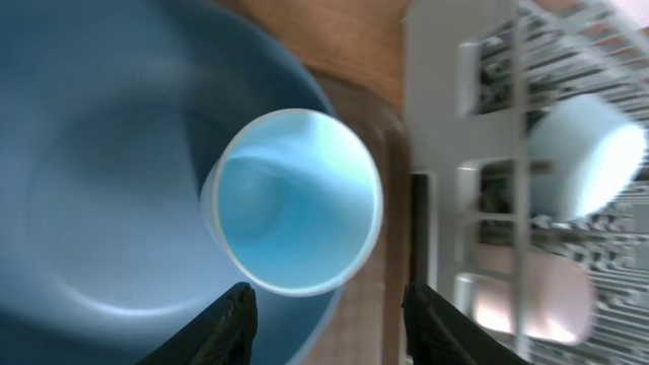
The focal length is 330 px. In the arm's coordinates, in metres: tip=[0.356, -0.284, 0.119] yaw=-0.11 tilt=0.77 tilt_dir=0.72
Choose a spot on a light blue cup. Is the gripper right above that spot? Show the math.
Light blue cup: pixel (291, 196)
Going straight down, the gripper lands at: (262, 273)
Offset right in the picture ≈ 0.046 m
Offset up in the picture ≈ 0.035 m
Picture right, in the arm's axes = (cos(yaw), sin(yaw)) = (cos(-0.11), sin(-0.11)) = (0.994, -0.110)
Picture up, in the arm's axes = (-sin(yaw), cos(yaw)) = (0.110, 0.994)
Move = offset right * picture right + offset up * picture up = 0.046 * (0.994, -0.110) + 0.035 * (0.110, 0.994) = (0.050, 0.030) m
Goal = tip + move = (0.356, -0.284) + (0.050, 0.030) = (0.406, -0.254) m
Length of the move = sqrt(0.050^2 + 0.030^2) = 0.058 m
Lined up (within 0.02 m)? 0.058 >= 0.02, so no
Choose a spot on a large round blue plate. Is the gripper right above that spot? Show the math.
Large round blue plate: pixel (138, 77)
Going straight down, the gripper lands at: (262, 273)
Offset right in the picture ≈ -0.044 m
Offset up in the picture ≈ 0.099 m
Picture right, in the arm's axes = (cos(yaw), sin(yaw)) = (cos(-0.11), sin(-0.11)) = (0.994, -0.110)
Picture up, in the arm's axes = (-sin(yaw), cos(yaw)) = (0.110, 0.994)
Move = offset right * picture right + offset up * picture up = -0.044 * (0.994, -0.110) + 0.099 * (0.110, 0.994) = (-0.033, 0.103) m
Goal = tip + move = (0.356, -0.284) + (-0.033, 0.103) = (0.323, -0.181) m
Length of the move = sqrt((-0.033)^2 + 0.103^2) = 0.108 m
Lined up (within 0.02 m)? 0.108 >= 0.02, so no
